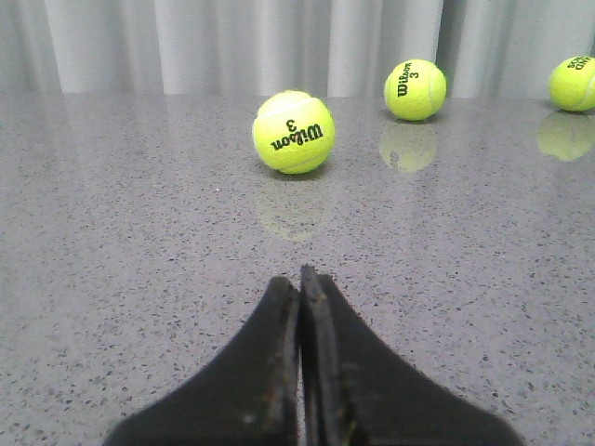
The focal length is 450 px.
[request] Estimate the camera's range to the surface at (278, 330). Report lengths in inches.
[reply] Maybe 4 inches.
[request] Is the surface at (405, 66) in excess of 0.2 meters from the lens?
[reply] yes
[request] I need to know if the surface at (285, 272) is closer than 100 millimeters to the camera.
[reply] no
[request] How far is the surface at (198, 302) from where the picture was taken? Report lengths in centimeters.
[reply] It's about 23 centimeters away.
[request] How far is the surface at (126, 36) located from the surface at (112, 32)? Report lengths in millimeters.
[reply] About 18 millimeters apart.
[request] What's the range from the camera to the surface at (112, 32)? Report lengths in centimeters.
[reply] The camera is 63 centimeters from the surface at (112, 32).
